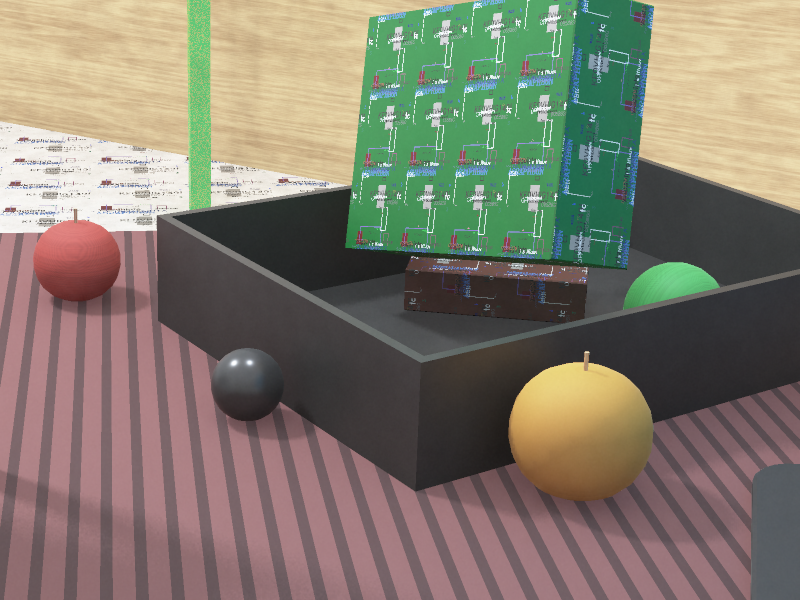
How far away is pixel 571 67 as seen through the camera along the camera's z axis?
3.078 feet

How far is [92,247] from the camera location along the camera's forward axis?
1.109m

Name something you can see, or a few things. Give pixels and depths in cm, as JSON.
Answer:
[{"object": "box", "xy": [502, 132], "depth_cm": 98.3}]

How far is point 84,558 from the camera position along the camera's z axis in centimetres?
79.6

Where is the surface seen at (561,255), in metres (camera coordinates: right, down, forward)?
(0.094, -0.026, 0.942)

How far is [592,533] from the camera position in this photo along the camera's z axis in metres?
0.840

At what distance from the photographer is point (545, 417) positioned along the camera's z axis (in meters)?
0.843

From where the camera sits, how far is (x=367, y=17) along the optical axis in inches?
168.81

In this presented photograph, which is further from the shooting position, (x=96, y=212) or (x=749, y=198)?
(x=96, y=212)

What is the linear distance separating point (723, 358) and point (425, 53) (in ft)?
0.899

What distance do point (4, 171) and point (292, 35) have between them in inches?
34.55

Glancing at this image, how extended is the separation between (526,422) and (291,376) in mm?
176

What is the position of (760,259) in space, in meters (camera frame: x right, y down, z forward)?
(0.261, -0.029, 1.176)

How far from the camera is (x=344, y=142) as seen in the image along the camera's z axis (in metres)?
4.432

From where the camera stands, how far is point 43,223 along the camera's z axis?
159.16 inches

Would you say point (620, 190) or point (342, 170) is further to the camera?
point (342, 170)

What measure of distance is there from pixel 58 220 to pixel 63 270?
303.6 cm

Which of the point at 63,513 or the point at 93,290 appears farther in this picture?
the point at 93,290
